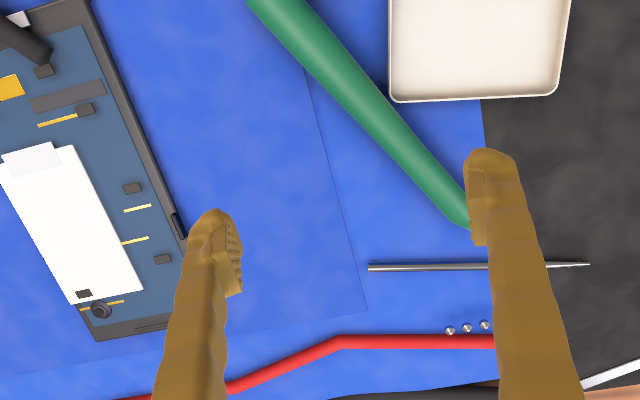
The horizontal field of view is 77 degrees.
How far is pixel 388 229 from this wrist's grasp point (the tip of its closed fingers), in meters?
0.244

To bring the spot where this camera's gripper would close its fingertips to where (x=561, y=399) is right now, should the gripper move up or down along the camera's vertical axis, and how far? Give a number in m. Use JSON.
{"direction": "down", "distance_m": 0.028}

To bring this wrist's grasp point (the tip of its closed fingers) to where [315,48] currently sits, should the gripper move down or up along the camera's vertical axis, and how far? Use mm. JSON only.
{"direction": "up", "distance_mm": 120}

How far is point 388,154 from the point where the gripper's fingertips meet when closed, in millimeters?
218

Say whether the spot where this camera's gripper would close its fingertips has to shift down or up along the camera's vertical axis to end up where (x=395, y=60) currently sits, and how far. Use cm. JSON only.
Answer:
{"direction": "up", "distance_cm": 12.2}

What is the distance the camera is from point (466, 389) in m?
0.478

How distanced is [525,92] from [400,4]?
5.16 inches

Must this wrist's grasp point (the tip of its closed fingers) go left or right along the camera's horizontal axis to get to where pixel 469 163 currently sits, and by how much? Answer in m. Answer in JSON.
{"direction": "right", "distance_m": 0.045}

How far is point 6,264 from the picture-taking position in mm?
447

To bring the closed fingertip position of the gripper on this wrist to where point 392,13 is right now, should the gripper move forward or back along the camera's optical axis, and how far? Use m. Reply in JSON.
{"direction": "forward", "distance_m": 0.159}

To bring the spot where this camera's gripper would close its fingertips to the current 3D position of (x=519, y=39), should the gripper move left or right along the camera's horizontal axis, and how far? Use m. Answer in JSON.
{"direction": "right", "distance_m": 0.154}

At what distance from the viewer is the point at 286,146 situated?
0.380m

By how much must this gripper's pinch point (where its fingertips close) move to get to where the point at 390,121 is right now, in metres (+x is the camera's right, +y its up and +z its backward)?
(0.048, 0.068, -0.165)

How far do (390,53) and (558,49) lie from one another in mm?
137

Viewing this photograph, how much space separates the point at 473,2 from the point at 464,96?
7.4 centimetres

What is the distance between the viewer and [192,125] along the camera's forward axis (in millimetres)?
377

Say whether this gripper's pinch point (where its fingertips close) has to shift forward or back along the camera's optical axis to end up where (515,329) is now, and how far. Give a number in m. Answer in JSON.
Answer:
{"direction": "back", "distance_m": 0.097}

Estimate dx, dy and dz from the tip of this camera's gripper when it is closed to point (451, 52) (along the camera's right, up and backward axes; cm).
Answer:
(10.0, 12.7, -16.9)

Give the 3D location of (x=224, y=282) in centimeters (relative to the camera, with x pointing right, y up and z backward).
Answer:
(-3.4, -2.9, -14.3)

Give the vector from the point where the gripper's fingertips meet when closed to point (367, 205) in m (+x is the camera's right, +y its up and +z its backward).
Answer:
(0.036, -0.003, -0.227)
